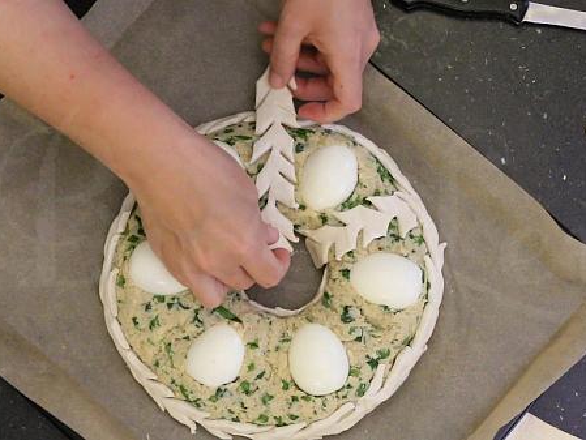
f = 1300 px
How wide is the peeled white egg at [388, 280] from the gripper's point of view?

About 37 mm

How long is the peeled white egg at [388, 280], measured along its longest visible side?

About 53 mm

Guess how far the peeled white egg at [388, 280] is from the lens.

About 932 mm

